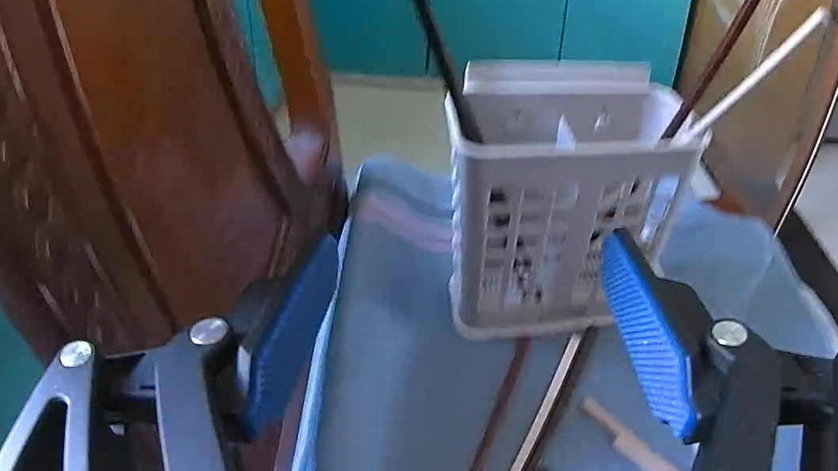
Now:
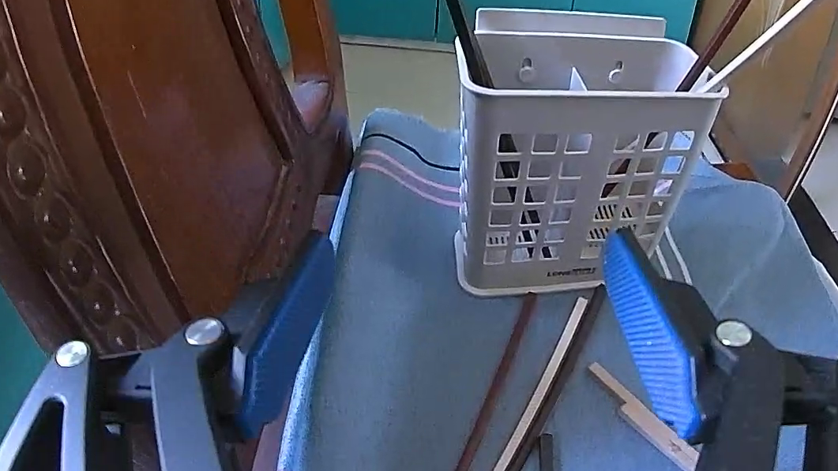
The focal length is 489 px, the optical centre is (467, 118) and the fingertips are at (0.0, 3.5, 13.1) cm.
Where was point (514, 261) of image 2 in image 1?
[507, 303]
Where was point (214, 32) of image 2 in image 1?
[210, 84]
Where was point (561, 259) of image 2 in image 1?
[553, 301]
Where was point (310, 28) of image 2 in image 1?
[304, 81]
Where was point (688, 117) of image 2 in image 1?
[672, 164]
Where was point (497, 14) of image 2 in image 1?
[486, 66]
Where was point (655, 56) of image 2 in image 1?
[639, 104]
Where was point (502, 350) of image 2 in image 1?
[498, 389]
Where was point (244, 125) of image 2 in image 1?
[241, 175]
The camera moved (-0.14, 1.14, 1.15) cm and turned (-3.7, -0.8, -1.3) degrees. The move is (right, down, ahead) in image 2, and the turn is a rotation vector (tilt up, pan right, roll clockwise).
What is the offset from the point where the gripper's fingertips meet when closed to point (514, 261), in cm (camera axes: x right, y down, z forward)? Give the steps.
In image 1: (507, 303)
Lens distortion: small
Without the rotation = (507, 303) rotated by (3.7, 0.8, 1.3) degrees = (509, 269)
Disparity in y = 269 - 261 = 8 px, too small to triangulate
Depth by eye: about 29.1 cm
Right of the camera: about 2.9 cm
Down from the camera: about 8.8 cm
From the fingertips = (right, down, depth) - fingertips = (2.9, 8.8, 29.1) - (0.0, 3.5, 13.1) = (2.9, 5.3, 16.0) cm
Between the fingers? no
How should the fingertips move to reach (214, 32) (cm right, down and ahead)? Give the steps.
In image 1: (210, 84)
Lens distortion: too large to triangulate
Depth by eye: about 20.1 cm
Right of the camera: about -11.7 cm
Down from the camera: about -3.9 cm
From the fingertips = (right, down, depth) - fingertips = (-11.7, -3.9, 20.1) - (0.0, 3.5, 13.1) = (-11.7, -7.4, 7.0) cm
Between the fingers? no
